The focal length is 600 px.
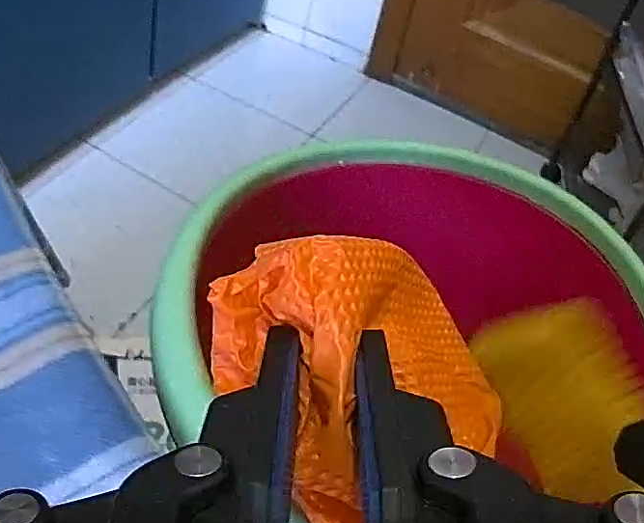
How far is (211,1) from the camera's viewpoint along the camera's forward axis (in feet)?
3.746

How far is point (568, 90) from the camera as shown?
114.7 cm

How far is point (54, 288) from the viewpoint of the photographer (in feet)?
0.641

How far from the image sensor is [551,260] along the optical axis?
1.082 feet

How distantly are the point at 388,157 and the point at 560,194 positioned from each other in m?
0.100

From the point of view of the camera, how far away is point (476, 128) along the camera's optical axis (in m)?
1.288

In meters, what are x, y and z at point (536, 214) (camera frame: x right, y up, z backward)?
(0.122, 0.025, -0.325)

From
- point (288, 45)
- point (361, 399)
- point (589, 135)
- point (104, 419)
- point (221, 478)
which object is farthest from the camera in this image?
point (288, 45)

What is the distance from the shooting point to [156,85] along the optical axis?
1.173m

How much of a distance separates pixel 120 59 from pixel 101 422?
964mm

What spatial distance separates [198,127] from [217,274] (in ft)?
3.052

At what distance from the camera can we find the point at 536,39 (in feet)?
3.656

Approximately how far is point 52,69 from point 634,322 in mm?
882

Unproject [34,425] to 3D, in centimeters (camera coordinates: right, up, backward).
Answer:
(-8.6, -5.2, -16.1)

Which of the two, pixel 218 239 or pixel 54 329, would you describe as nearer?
pixel 54 329

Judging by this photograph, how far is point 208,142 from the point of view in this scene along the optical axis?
1.100 metres

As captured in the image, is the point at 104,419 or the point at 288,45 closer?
the point at 104,419

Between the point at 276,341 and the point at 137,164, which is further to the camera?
the point at 137,164

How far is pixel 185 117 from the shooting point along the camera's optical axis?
3.715ft

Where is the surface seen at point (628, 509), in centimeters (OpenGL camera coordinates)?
(4.1, -3.5, -6.9)

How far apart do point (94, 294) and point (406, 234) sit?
624 millimetres

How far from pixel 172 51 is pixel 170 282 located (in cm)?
103.0

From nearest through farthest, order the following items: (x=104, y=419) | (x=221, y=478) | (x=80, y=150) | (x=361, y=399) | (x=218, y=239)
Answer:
1. (x=221, y=478)
2. (x=361, y=399)
3. (x=104, y=419)
4. (x=218, y=239)
5. (x=80, y=150)
